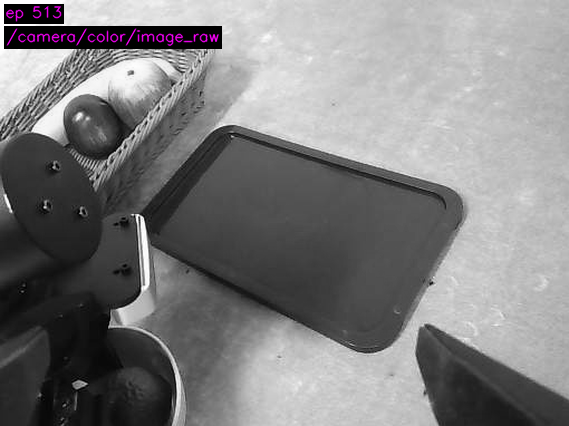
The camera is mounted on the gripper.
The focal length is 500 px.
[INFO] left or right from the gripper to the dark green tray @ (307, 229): Right
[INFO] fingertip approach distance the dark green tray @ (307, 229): 30.4cm
